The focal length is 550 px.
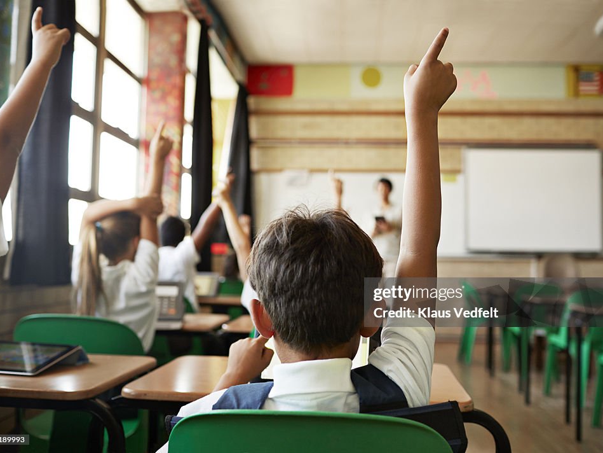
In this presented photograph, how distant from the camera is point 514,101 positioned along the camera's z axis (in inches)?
247

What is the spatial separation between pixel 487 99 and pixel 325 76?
6.16 ft

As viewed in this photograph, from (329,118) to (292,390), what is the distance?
232 inches

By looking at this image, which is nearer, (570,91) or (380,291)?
(380,291)

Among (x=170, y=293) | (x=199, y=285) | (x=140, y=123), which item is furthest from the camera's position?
(x=140, y=123)

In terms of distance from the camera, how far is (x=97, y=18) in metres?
3.64

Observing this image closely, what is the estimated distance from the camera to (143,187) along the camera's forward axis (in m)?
4.29

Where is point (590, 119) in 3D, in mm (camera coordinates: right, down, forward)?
(3315, -1220, 6275)

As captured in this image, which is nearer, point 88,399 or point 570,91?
point 88,399

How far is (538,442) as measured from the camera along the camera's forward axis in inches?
105

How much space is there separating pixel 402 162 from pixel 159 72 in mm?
2977

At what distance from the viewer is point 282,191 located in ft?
21.2

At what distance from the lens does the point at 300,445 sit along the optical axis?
2.05 feet

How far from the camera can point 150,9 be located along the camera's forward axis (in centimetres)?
450

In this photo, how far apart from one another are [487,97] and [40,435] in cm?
579

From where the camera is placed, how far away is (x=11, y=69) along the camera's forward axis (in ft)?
7.53

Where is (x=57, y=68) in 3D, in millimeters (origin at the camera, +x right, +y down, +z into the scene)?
(-1141, -738, 2555)

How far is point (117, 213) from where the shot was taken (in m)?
2.12

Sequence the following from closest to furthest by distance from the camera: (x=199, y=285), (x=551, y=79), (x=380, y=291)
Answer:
1. (x=380, y=291)
2. (x=199, y=285)
3. (x=551, y=79)

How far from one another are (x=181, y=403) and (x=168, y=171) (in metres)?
3.53

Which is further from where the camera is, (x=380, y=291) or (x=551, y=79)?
(x=551, y=79)

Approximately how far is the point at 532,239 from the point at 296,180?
2755 mm

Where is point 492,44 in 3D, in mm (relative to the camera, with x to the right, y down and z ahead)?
(1815, -1727, 5191)
